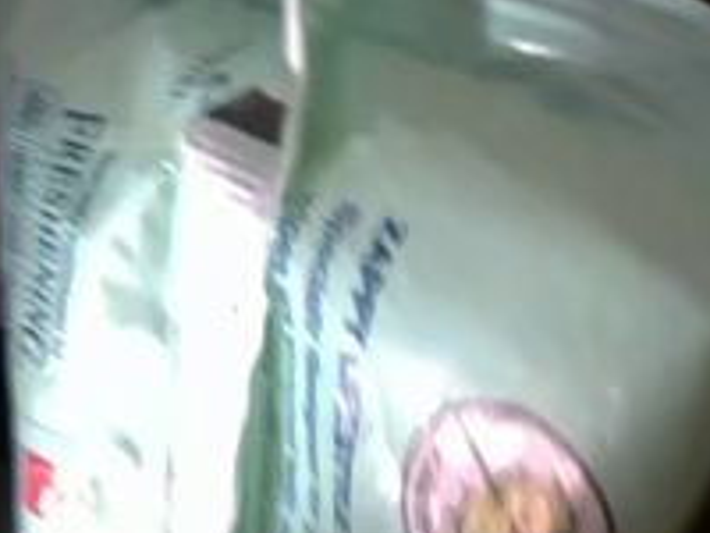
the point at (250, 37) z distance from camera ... 9.1 cm.
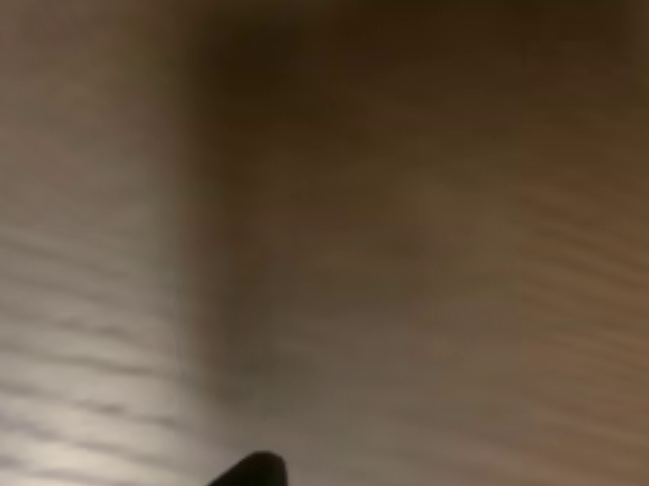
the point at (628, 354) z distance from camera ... 18.1 cm.
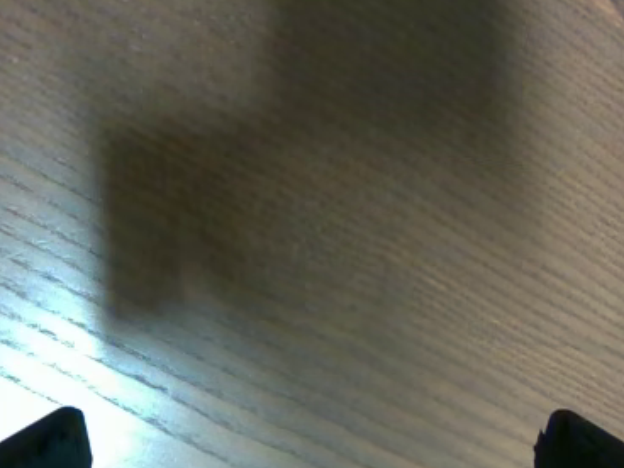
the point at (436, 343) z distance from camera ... 17.7 cm.
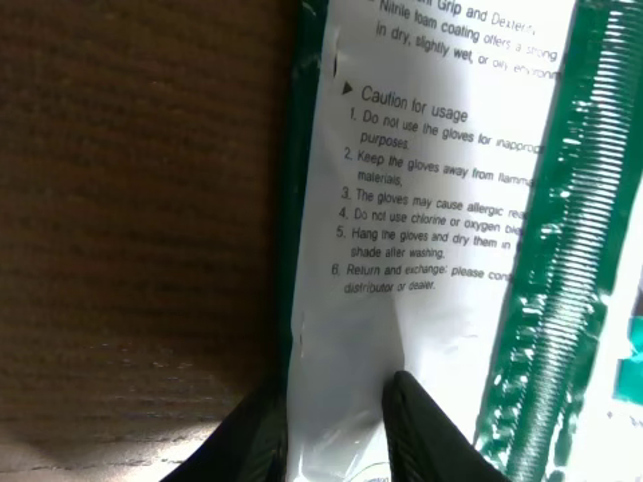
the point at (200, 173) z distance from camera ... 8.1 cm.
